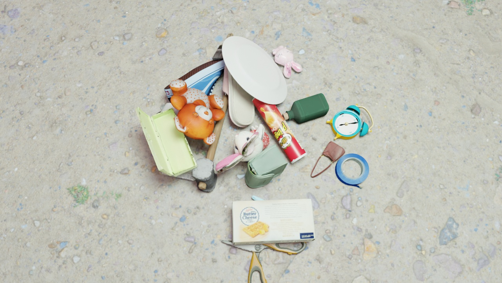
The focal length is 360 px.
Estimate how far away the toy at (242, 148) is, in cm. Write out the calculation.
Opposite edges: (215, 169), (267, 135)
Physical span ~ 16.9 cm
Apparent span = sqrt((267 - 215)**2 + (169 - 135)**2) = 62 px
Distance = focal length * physical span / apparent span = 360 * 16.9 / 62 = 98.1 cm
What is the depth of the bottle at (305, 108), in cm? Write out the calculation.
Opposite edges: (283, 116), (327, 102)
Physical span ~ 13.6 cm
Apparent span = sqrt((327 - 283)**2 + (116 - 102)**2) = 46 px
Distance = focal length * physical span / apparent span = 360 * 13.6 / 46 = 106.4 cm
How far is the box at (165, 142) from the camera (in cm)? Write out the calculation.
Opposite edges: (139, 108), (167, 175)
Physical span ~ 18.6 cm
Apparent span = sqrt((167 - 139)**2 + (175 - 108)**2) = 73 px
Distance = focal length * physical span / apparent span = 360 * 18.6 / 73 = 91.7 cm
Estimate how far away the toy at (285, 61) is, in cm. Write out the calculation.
Opposite edges: (280, 45), (298, 72)
Physical span ~ 10.0 cm
Apparent span = sqrt((298 - 280)**2 + (72 - 45)**2) = 32 px
Distance = focal length * physical span / apparent span = 360 * 10.0 / 32 = 112.5 cm
